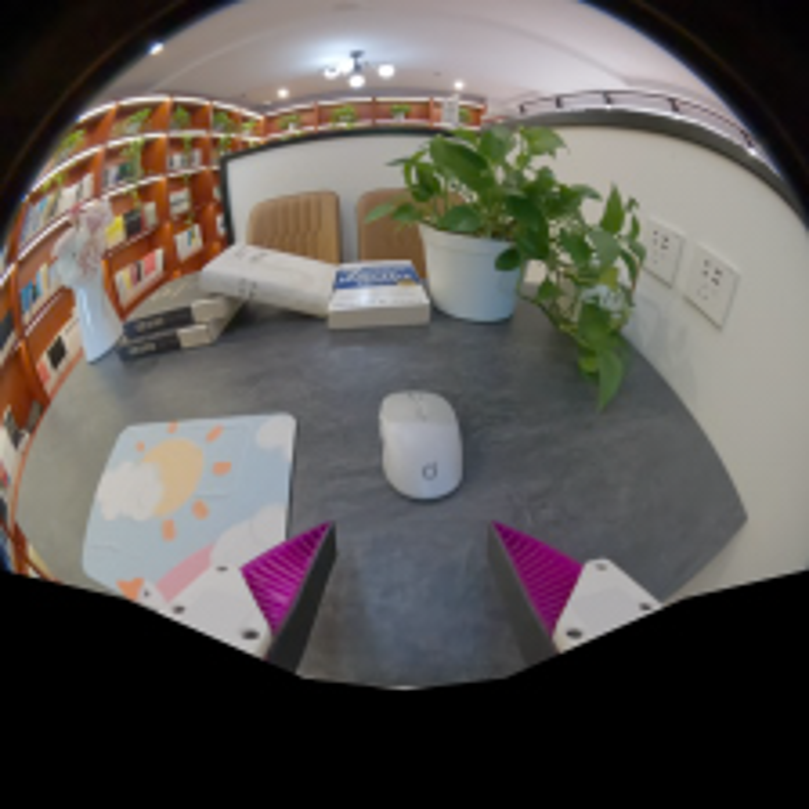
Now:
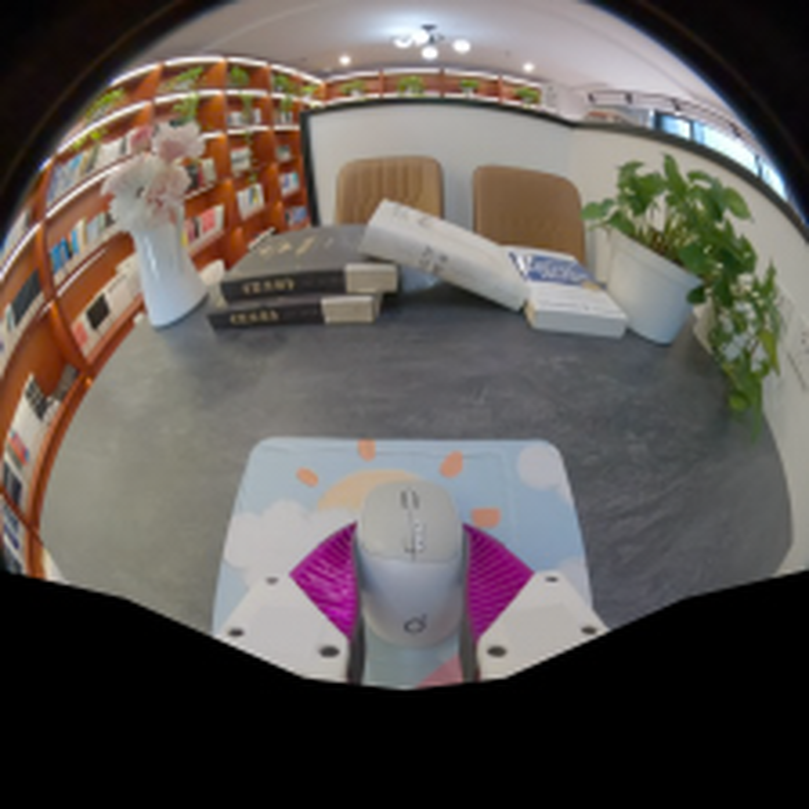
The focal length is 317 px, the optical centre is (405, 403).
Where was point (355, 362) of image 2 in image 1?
[188, 373]
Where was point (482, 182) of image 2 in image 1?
[365, 208]
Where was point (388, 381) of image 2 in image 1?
[201, 383]
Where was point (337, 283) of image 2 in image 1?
[187, 317]
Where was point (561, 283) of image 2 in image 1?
[375, 285]
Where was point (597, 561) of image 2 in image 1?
[303, 511]
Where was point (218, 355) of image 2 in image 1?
[119, 378]
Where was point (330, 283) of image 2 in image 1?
[184, 317]
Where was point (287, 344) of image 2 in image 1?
[156, 366]
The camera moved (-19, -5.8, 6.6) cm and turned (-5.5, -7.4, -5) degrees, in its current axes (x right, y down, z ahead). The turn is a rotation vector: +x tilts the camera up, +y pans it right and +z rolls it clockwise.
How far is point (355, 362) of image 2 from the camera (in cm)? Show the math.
Same point in image 1: (188, 373)
Lens distortion: too large to triangulate
Depth ≈ 31.5 cm
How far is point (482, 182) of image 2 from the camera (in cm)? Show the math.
Same point in image 1: (365, 208)
Lens distortion: too large to triangulate
Depth ≈ 74.8 cm
